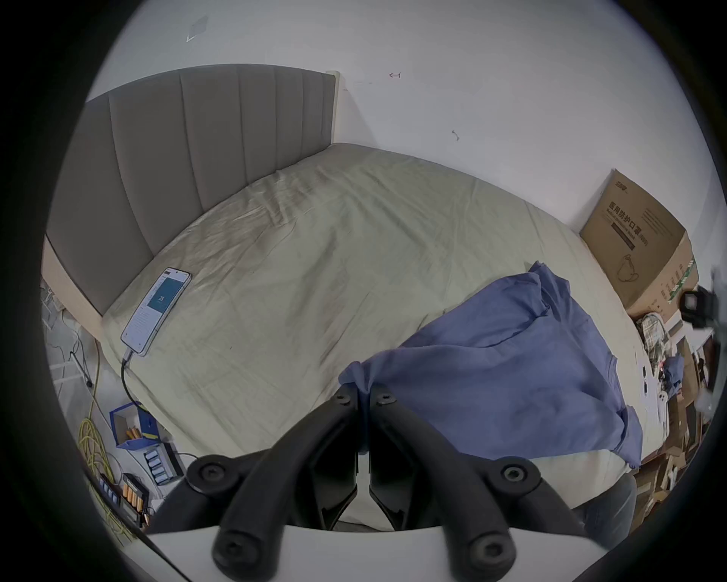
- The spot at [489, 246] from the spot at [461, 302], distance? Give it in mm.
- 219 mm
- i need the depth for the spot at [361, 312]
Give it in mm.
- 273 mm
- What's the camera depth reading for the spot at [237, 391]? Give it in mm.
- 184 mm
